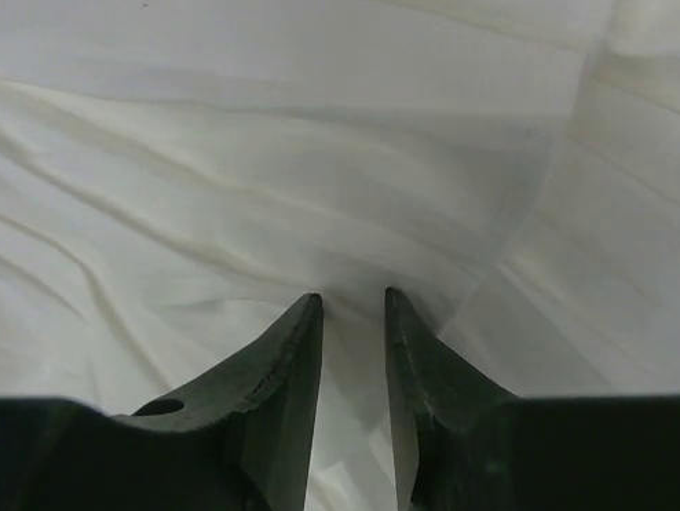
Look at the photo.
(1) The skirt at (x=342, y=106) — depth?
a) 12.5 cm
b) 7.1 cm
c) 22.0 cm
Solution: a) 12.5 cm
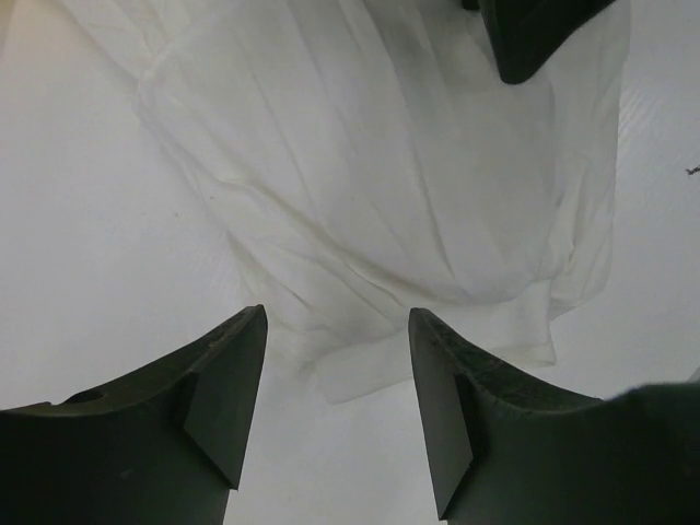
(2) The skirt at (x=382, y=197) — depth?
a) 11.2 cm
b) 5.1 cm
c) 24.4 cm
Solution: c) 24.4 cm
